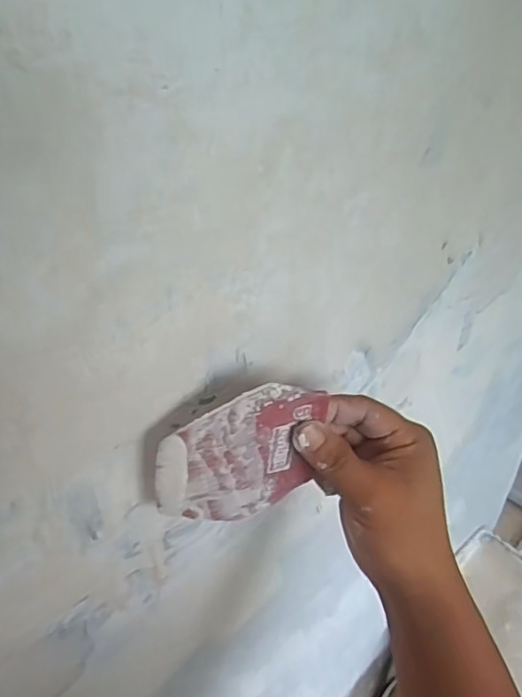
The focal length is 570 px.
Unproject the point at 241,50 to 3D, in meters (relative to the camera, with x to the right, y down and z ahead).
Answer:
(-0.008, -0.125, 0.240)

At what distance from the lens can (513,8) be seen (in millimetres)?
356

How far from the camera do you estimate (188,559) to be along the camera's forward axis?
40.1 centimetres

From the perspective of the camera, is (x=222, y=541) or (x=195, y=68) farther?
(x=222, y=541)

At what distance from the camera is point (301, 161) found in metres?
0.294

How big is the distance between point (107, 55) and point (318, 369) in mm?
250

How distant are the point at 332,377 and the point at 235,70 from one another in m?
0.232

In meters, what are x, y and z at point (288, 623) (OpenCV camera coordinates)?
(0.030, 0.291, 0.602)

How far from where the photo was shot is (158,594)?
1.300 ft

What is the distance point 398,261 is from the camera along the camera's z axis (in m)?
0.400

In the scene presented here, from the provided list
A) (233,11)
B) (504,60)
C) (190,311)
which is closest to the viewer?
(233,11)

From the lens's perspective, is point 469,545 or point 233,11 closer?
point 233,11

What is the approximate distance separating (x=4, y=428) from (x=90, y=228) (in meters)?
0.096

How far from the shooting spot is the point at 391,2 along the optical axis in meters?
0.282

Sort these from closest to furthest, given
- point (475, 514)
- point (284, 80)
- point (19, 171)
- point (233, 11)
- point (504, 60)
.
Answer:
point (19, 171) → point (233, 11) → point (284, 80) → point (504, 60) → point (475, 514)

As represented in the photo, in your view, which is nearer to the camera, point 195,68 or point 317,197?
point 195,68

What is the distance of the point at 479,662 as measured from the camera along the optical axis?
0.321 meters

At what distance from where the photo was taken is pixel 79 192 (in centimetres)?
22.1

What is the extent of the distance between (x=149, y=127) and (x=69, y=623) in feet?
0.954

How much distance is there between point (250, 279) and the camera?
0.310 metres

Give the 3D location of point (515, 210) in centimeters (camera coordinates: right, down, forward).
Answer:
(21.4, -11.6, 48.1)

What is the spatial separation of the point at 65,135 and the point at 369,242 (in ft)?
0.699

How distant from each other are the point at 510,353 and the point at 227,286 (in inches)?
18.22
